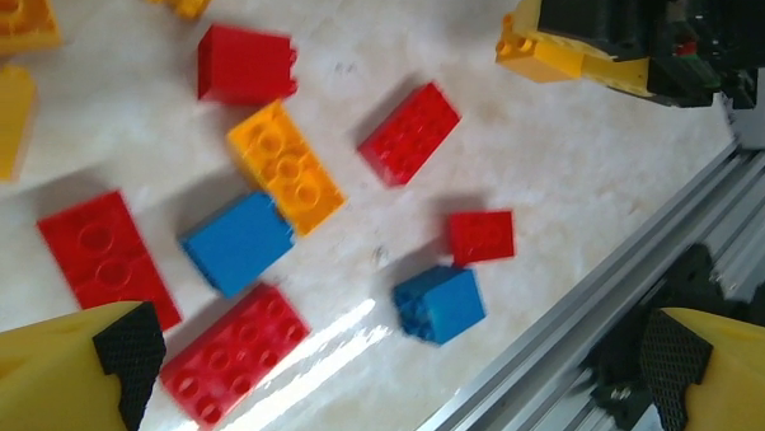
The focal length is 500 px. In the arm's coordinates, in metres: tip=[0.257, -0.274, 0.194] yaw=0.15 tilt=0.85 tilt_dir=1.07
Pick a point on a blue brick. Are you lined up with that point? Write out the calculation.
Blue brick: pixel (247, 238)
Where the gripper would land if lowered straight down: (201, 277)
Error right in the image ≈ 0.016 m
Error up in the image ≈ 0.018 m
Image right, in the arm's axes = (cos(yaw), sin(yaw)) = (cos(0.15), sin(0.15)) = (0.989, 0.149)
Image up, in the arm's axes = (-sin(yaw), cos(yaw)) = (-0.149, 0.989)
Move = error right × image right + error up × image up = 0.016 × (0.989, 0.149) + 0.018 × (-0.149, 0.989) = (0.013, 0.020) m
Goal = tip + move = (0.257, -0.274) + (0.013, 0.020) = (0.270, -0.254) m
Distance to move = √(0.013² + 0.020²) = 0.024 m
Lined up (within 0.02 m)? 0.024 ≥ 0.02, so no
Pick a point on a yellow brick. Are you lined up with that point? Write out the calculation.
Yellow brick: pixel (270, 144)
Where the gripper would land if lowered straight down: (201, 277)
Error right in the image ≈ 0.029 m
Error up in the image ≈ 0.064 m
Image right, in the arm's axes = (cos(yaw), sin(yaw)) = (cos(0.15), sin(0.15)) = (0.989, 0.149)
Image up, in the arm's axes = (-sin(yaw), cos(yaw)) = (-0.149, 0.989)
Move = error right × image right + error up × image up = 0.029 × (0.989, 0.149) + 0.064 × (-0.149, 0.989) = (0.019, 0.068) m
Goal = tip + move = (0.257, -0.274) + (0.019, 0.068) = (0.276, -0.206) m
Distance to move = √(0.019² + 0.068²) = 0.071 m
Lined up (within 0.02 m)? 0.071 ≥ 0.02, so no
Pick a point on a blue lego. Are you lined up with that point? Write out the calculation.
Blue lego: pixel (439, 303)
Where the gripper would land if lowered straight down: (201, 277)
Error right in the image ≈ 0.125 m
Error up in the image ≈ -0.017 m
Image right, in the arm's axes = (cos(yaw), sin(yaw)) = (cos(0.15), sin(0.15)) = (0.989, 0.149)
Image up, in the arm's axes = (-sin(yaw), cos(yaw)) = (-0.149, 0.989)
Move = error right × image right + error up × image up = 0.125 × (0.989, 0.149) + (-0.017) × (-0.149, 0.989) = (0.126, 0.002) m
Goal = tip + move = (0.257, -0.274) + (0.126, 0.002) = (0.383, -0.272) m
Distance to move = √(0.126² + 0.002²) = 0.126 m
Lined up (within 0.02 m)? 0.126 ≥ 0.02, so no
